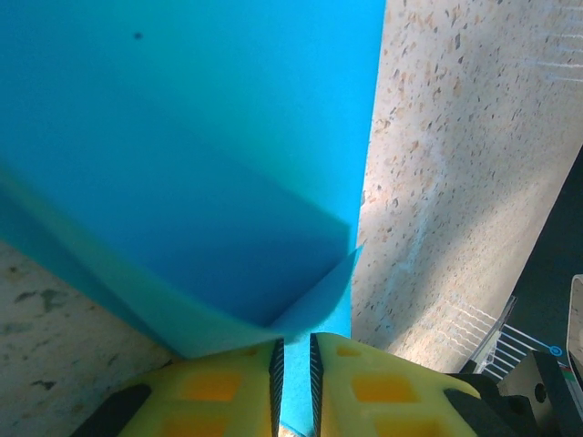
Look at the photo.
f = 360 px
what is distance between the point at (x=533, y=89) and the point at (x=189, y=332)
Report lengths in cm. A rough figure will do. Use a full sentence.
The 3D distance between the point at (x=533, y=89) and the point at (x=189, y=332) comes to 21 cm.
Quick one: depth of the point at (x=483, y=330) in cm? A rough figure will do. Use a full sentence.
The distance between the lens and the point at (x=483, y=330) is 46 cm.
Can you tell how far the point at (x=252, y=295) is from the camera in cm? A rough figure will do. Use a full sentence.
The point at (x=252, y=295) has a depth from the camera of 8 cm.
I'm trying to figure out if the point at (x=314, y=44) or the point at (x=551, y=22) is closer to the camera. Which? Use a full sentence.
Between the point at (x=314, y=44) and the point at (x=551, y=22), the one more in the foreground is the point at (x=314, y=44).
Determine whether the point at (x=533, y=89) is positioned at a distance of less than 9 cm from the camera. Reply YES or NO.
NO
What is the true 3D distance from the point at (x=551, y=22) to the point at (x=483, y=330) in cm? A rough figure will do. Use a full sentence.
The vector from the point at (x=551, y=22) to the point at (x=483, y=330) has a length of 40 cm.
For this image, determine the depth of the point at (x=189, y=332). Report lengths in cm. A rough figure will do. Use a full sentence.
The point at (x=189, y=332) has a depth from the camera of 7 cm.
